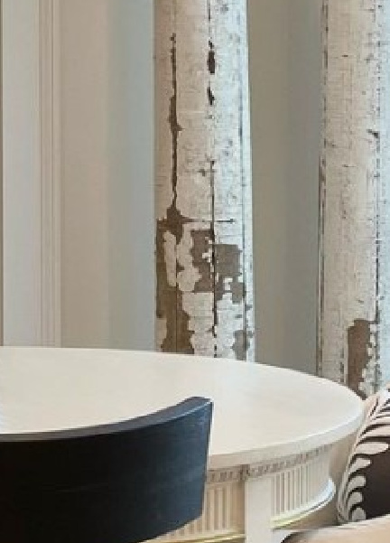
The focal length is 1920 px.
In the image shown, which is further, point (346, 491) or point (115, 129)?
point (115, 129)

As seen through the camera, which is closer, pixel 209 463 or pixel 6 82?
pixel 209 463

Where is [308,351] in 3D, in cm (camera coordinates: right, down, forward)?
(23, 16, 392)

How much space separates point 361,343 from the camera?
3.51m

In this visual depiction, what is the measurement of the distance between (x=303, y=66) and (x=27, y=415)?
1.86m

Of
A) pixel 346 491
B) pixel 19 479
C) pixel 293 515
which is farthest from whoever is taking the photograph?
pixel 346 491

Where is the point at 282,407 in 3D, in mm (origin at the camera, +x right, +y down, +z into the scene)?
(99, 155, 2205)

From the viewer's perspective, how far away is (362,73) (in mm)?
3444

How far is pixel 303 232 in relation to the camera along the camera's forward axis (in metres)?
3.89

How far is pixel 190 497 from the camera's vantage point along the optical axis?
6.06ft

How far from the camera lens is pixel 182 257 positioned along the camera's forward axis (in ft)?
11.0

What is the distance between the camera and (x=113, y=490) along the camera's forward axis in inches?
69.2

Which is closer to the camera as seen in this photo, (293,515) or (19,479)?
(19,479)

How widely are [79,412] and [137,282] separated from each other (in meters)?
1.52

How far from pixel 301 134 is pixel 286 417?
1.76 metres

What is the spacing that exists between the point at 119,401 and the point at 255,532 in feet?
0.74

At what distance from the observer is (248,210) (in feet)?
11.1

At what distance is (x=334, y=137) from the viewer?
348 centimetres

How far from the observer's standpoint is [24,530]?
1.73 meters

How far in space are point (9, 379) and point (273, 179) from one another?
1.62 m

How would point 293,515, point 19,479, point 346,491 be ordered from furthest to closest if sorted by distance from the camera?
point 346,491 → point 293,515 → point 19,479

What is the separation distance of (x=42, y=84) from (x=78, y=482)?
1873 mm

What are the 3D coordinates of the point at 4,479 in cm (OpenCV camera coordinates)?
(-17, 18, 170)
